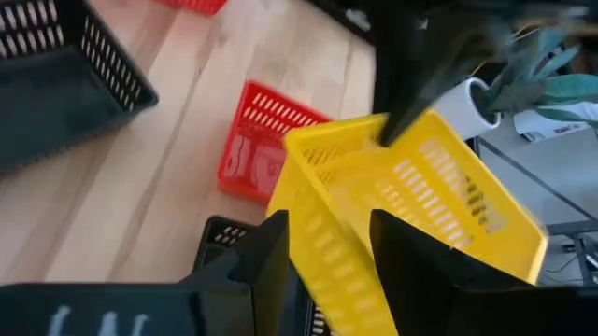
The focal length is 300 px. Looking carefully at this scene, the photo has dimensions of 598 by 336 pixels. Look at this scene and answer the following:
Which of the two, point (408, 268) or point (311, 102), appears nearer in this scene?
point (408, 268)

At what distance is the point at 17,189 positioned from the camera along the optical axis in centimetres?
22.3

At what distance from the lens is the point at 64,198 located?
235 millimetres

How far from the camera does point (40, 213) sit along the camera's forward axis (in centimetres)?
22.5

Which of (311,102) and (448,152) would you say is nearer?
(448,152)

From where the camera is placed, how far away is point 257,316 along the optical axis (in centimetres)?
6.3

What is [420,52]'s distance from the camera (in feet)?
0.511

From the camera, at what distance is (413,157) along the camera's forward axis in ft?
0.692

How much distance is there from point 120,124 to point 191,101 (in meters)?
0.076

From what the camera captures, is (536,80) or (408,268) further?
(536,80)

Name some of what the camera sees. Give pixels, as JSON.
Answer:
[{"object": "black basket", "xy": [224, 245]}]

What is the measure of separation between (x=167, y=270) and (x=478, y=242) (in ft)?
0.794

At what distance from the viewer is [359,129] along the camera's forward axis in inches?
6.28

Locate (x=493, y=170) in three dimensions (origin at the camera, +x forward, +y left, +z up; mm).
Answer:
(2372, -1534, -4)

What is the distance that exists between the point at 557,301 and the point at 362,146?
0.464 ft

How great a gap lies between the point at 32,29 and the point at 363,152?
0.274 metres

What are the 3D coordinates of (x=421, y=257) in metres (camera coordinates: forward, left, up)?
(0.070, -0.028, -0.020)

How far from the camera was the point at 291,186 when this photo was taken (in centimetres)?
12.8
